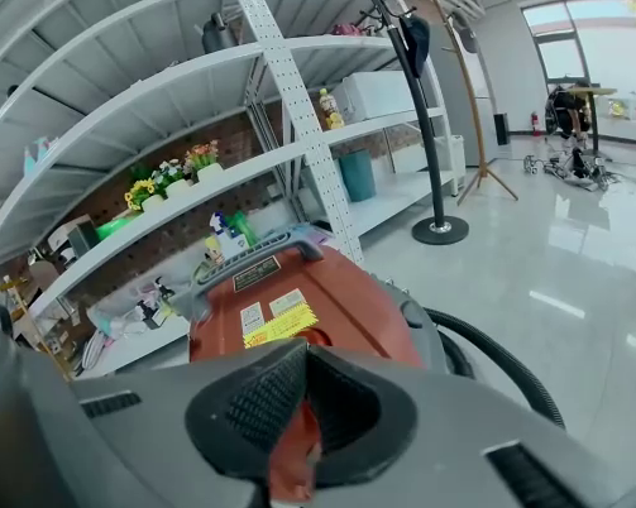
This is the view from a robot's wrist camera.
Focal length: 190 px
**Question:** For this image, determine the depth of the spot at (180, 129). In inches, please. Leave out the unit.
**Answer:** 33.6

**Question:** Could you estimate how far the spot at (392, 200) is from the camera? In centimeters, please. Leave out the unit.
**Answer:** 99.6

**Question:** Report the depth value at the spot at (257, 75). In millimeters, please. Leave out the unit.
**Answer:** 668

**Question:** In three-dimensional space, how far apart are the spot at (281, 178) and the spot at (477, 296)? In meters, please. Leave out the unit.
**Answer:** 1.227

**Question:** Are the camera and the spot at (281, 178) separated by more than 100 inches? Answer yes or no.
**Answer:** no

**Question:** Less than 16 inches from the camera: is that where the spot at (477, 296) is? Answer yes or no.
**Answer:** no

